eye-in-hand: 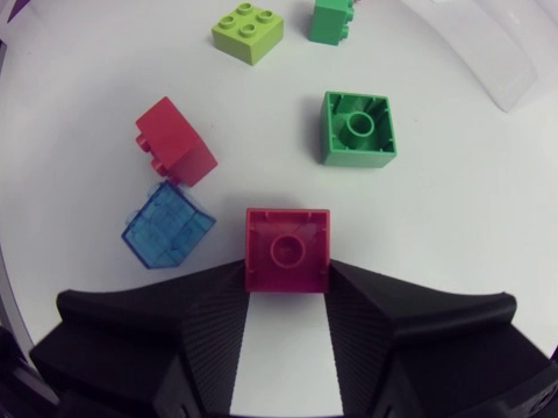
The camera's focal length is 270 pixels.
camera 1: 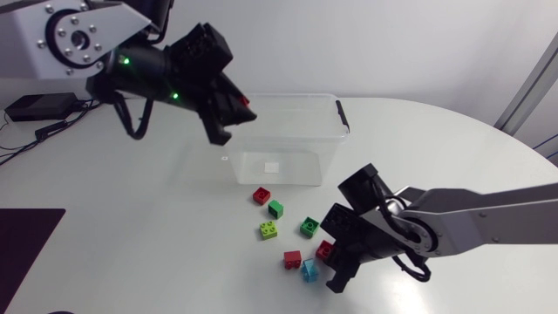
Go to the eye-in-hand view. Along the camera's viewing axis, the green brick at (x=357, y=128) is 12 centimeters out.
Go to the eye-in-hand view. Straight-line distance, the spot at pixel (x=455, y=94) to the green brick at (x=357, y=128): 9 centimeters.
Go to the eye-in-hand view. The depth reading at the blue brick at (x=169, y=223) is 10 centimeters.
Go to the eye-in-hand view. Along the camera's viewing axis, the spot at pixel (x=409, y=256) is 12 centimeters out.
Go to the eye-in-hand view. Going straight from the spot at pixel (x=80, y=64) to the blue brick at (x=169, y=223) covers 18 centimeters.
